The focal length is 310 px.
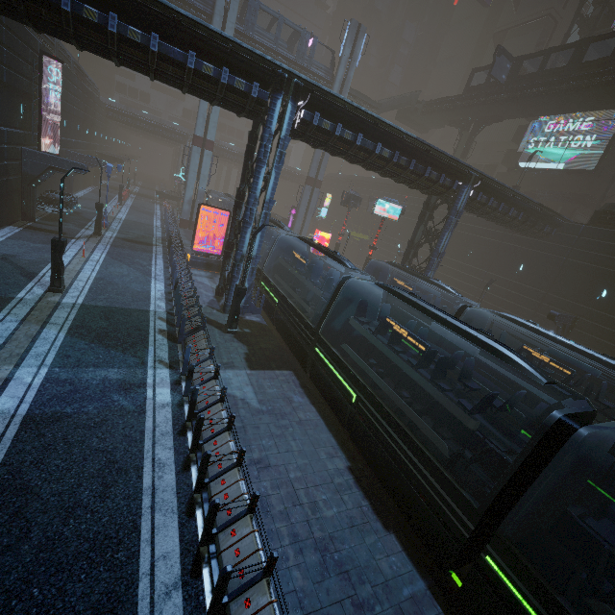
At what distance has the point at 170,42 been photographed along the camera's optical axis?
1213 centimetres

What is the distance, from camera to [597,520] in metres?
5.91

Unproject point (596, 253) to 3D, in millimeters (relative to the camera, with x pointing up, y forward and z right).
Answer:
(4326, 24500, 23007)

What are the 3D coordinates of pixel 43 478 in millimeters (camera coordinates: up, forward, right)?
(-3725, 6715, -5760)

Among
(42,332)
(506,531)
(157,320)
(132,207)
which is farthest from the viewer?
(132,207)

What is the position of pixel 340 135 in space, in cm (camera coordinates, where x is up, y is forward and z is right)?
(895, 1595, 172)

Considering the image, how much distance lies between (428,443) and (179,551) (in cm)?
710

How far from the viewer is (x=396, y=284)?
19922 mm

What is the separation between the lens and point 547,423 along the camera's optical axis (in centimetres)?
599

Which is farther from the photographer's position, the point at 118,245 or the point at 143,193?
the point at 143,193

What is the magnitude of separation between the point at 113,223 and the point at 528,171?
49022 millimetres

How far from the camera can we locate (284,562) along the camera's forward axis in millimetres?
6562

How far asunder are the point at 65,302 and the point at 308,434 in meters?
12.2

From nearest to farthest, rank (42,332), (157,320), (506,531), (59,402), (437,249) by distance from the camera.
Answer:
(506,531)
(59,402)
(42,332)
(157,320)
(437,249)

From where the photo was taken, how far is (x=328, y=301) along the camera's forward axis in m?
13.0

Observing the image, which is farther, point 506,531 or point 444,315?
point 444,315

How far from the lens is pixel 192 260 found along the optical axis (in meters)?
23.1

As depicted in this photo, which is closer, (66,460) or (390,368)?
(66,460)

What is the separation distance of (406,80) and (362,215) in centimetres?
4059

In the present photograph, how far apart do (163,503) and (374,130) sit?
18.0 meters

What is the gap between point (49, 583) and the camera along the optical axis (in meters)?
5.21

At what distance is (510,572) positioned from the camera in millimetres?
5938

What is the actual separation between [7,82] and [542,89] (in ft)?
140
